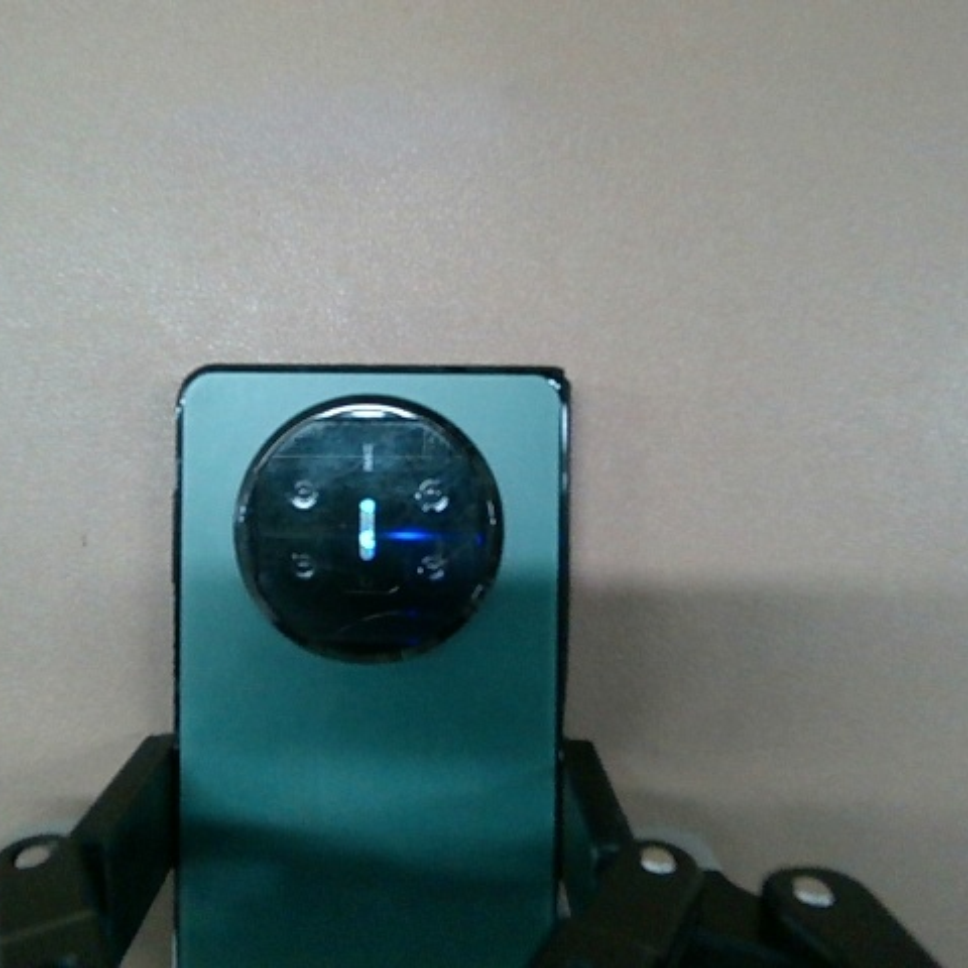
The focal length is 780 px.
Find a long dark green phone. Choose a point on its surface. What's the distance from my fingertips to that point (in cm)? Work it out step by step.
Where the fingertips would meet: at (375, 771), depth ≈ 16.4 cm
Long dark green phone: at (370, 535), depth ≈ 13.1 cm
Ahead = object depth - fingertip depth = 13.1 - 16.4 = -3.3 cm
Right of the fingertips ≈ 0.1 cm
Down from the fingertips ≈ -5.2 cm
Distance = √(ahead² + right² + down²) = √((-3.3)² + 0.1² + (-5.2)²) = 6.2 cm
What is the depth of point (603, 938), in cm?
8.9
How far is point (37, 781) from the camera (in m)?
0.151
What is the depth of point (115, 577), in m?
0.152
